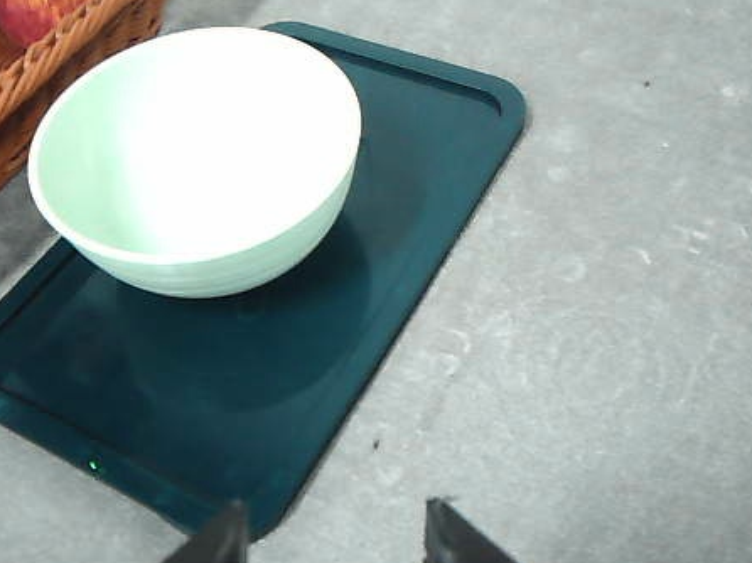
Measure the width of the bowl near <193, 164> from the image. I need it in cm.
12.9cm
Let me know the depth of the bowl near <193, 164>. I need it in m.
0.359m
